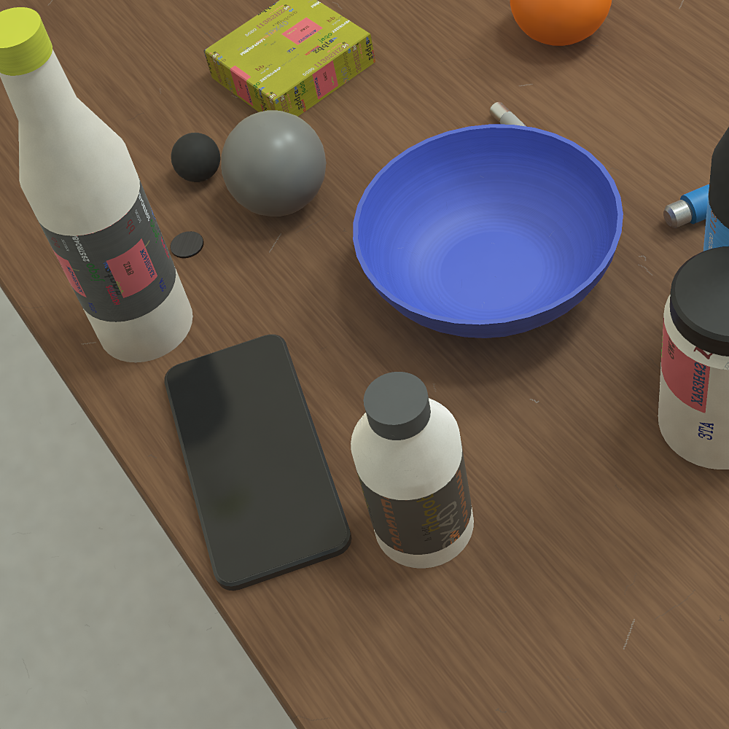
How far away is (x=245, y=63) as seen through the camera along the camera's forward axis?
0.90 m

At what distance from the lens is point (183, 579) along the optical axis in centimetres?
142.1

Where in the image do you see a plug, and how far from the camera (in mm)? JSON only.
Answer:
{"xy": [687, 208], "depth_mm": 778}

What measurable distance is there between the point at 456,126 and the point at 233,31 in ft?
0.59

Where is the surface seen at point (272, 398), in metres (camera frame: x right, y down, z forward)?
(-0.053, 0.020, 0.749)

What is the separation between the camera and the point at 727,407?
63.5 cm

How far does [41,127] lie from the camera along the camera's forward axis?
0.66 metres

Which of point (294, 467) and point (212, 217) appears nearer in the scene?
point (294, 467)

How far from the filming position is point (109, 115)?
93.1 centimetres

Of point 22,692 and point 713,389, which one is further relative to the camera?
point 22,692

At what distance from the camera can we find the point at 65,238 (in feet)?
2.31

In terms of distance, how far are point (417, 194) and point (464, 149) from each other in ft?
0.13

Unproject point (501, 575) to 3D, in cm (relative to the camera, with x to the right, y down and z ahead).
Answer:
(7.1, 10.9, 67.0)

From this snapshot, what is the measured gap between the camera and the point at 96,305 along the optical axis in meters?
0.75

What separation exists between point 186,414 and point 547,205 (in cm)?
25.4

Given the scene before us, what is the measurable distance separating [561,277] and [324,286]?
0.14 m

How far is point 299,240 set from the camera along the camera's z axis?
32.70 inches

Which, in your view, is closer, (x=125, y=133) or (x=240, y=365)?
(x=240, y=365)

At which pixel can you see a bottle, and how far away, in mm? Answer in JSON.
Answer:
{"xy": [412, 472], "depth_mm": 611}
